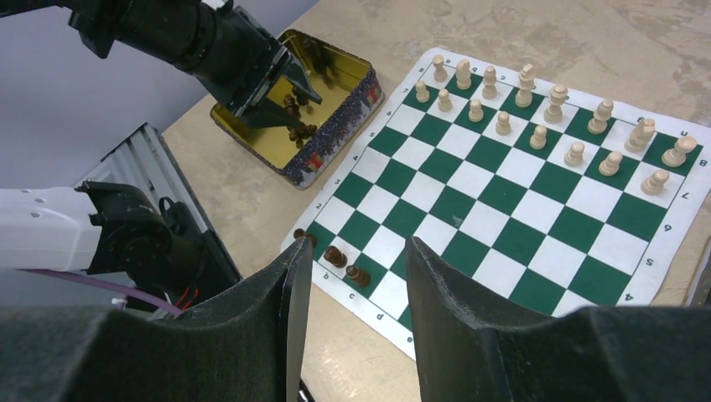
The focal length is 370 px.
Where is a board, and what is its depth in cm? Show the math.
Position in the image: (549, 229)
Opposite edges: (333, 175), (665, 274)
Size in pixels = √((665 - 333)² + (274 - 175)²) = 346 px
Physical size ≈ 33.9 cm
Distance from the camera = focal length × physical size / size in pixels = 370 × 33.9 / 346 = 36.3 cm
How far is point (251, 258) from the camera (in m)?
0.440
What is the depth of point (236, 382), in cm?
6.2
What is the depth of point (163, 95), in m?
0.592
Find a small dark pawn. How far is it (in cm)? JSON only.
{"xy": [356, 274], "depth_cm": 35.6}
